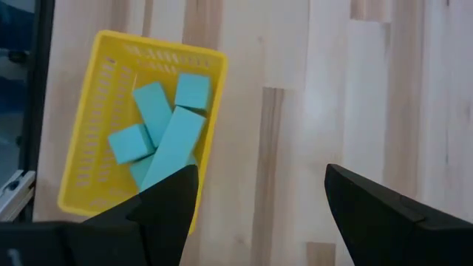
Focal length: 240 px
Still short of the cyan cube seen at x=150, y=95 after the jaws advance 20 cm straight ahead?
no

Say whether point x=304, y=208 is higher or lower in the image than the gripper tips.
In the image, point x=304, y=208 appears lower than the gripper tips.

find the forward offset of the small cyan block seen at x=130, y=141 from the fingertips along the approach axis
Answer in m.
Roughly 0.111 m.

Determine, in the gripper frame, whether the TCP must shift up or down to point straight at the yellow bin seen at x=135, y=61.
To aim directly at the yellow bin seen at x=135, y=61, the end effector must shift, in its own frame, up.

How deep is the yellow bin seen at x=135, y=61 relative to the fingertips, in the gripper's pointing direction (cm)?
Close to 15.0 cm.

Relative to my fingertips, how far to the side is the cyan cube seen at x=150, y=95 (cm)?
My estimate is 10.2 cm left.

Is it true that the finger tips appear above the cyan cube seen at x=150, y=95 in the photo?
No.

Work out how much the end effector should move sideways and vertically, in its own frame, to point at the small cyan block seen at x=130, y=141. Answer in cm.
The gripper should go 11.3 cm left and 2.9 cm down.

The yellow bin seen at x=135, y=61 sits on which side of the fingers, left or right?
Confirmed: left.

